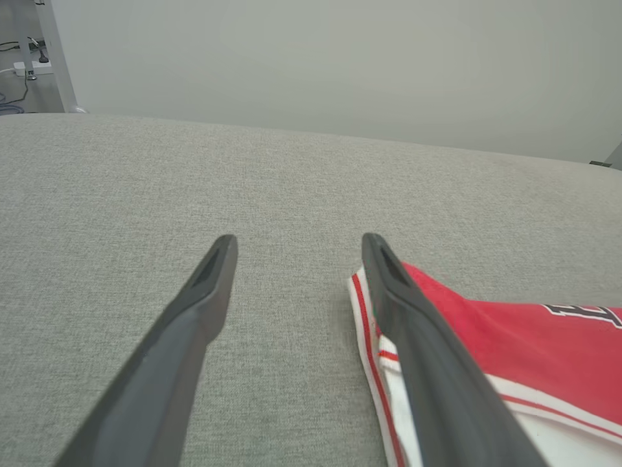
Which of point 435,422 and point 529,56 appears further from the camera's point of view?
point 529,56

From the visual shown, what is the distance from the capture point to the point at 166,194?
259mm

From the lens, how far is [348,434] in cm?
16.5

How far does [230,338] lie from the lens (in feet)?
0.604

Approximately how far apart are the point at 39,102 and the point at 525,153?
1.556 m

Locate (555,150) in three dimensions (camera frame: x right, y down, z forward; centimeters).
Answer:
(55.4, -18.8, 73.5)

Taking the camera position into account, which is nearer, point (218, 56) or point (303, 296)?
point (303, 296)

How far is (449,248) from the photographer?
0.277 meters

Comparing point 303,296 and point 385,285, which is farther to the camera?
point 303,296

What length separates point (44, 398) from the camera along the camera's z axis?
14.4 centimetres

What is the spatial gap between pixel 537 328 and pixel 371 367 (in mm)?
136

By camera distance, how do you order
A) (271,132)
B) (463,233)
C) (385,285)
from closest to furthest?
(385,285)
(463,233)
(271,132)

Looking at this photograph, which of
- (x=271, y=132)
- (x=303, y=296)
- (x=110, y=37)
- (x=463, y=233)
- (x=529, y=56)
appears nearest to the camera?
(x=303, y=296)

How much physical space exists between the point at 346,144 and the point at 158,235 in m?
0.271

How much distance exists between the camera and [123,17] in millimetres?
486

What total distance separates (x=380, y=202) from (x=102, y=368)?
25.2 centimetres

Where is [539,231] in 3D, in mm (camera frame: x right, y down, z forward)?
(226, -2, 325)

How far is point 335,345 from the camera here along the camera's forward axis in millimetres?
195

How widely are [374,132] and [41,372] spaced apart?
0.651 meters

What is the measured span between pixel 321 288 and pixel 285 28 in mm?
494

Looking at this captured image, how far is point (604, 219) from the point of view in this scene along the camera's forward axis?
0.378 meters

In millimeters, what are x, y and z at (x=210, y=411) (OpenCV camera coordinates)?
(-50, 90, 158)

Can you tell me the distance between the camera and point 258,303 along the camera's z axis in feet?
0.668
